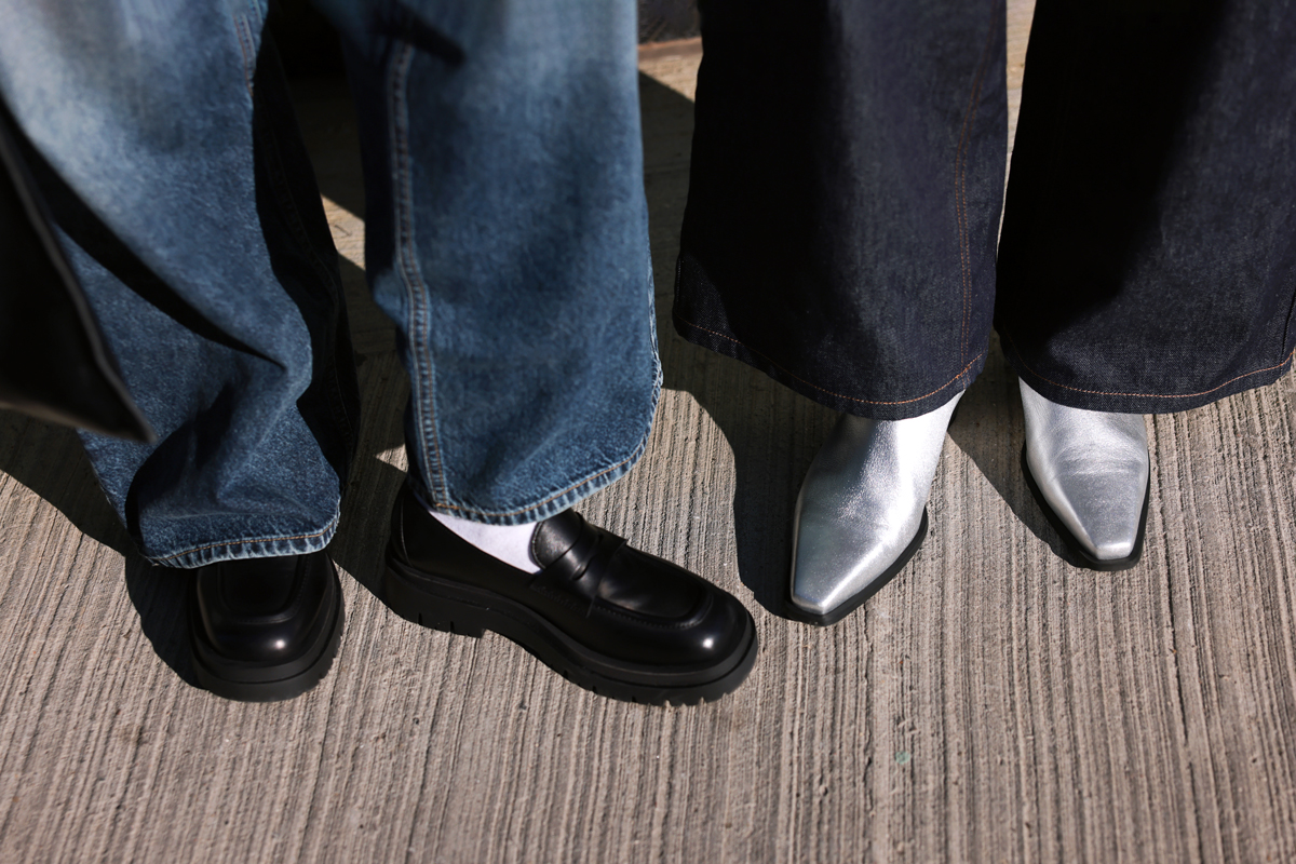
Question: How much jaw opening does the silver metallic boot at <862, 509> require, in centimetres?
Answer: 9.9 cm

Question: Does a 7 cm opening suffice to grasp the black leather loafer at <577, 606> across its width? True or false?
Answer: false

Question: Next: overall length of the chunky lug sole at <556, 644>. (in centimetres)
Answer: 25.8 cm

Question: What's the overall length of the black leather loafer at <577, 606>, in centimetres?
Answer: 26.2 cm

